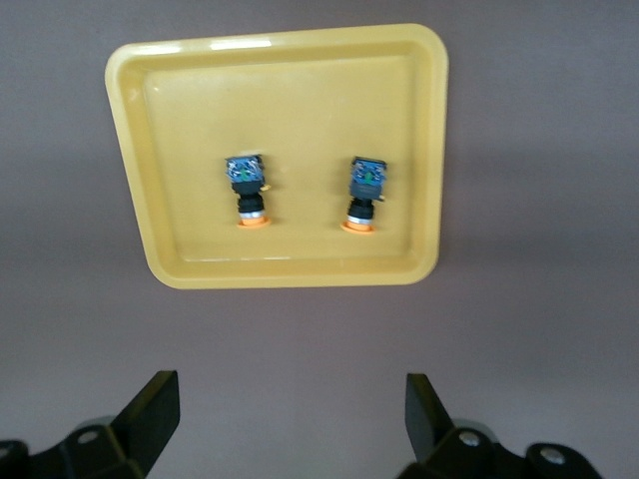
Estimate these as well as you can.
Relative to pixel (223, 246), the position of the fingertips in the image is lower.
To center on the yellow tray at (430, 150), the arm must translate right.
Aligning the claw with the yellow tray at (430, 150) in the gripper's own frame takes 12.4 cm to the right and 12.5 cm up.
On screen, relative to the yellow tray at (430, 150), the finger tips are lower.
